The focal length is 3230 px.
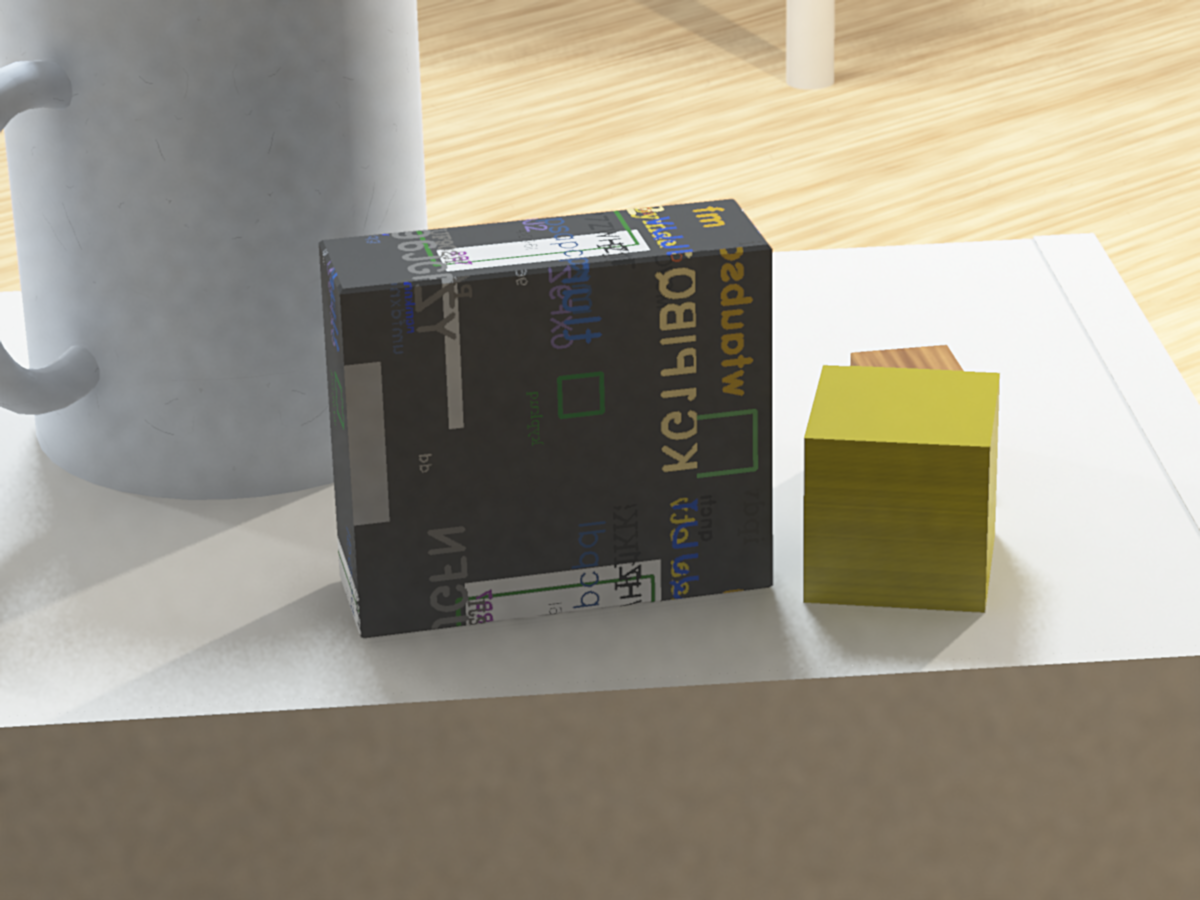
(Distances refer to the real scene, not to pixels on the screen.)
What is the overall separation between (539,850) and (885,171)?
117.1 centimetres

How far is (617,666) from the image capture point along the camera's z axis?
632mm

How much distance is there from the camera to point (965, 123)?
1842 mm

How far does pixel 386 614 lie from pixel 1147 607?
153mm

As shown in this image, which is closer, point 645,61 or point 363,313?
point 363,313

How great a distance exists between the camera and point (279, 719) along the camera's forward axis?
620mm

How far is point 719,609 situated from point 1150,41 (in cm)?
138.4

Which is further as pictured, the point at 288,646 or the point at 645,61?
the point at 645,61

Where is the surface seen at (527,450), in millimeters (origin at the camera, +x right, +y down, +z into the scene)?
(-14, 0, 635)

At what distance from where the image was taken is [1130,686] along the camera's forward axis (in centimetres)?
63.2

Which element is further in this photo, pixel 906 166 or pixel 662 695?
pixel 906 166

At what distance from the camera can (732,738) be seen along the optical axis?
630 mm

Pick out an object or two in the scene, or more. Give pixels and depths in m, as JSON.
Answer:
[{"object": "box", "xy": [550, 414], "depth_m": 0.632}]

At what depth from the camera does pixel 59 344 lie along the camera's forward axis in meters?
0.704

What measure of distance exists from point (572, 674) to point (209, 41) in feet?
0.496

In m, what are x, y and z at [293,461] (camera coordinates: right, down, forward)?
(-0.067, 0.003, 0.704)

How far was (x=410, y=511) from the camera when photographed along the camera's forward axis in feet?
2.081

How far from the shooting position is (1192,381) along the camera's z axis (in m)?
1.504
